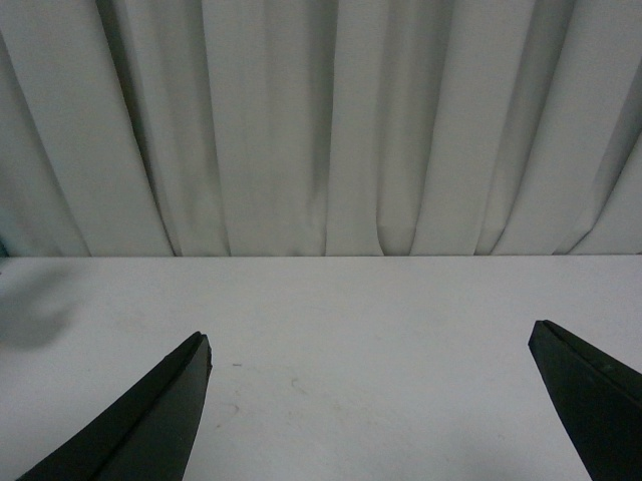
Operator: camera distance: the spot at pixel x=190, y=87 less than the spot at pixel x=333, y=246?
Robot: yes
Operator: From the spot at pixel x=190, y=87, how far is the curtain at pixel x=301, y=130?
Robot: It comes to 14.0 centimetres.
Operator: Is it the case that the curtain at pixel x=301, y=130 lies farther from the camera than the spot at pixel x=71, y=405?
Robot: yes
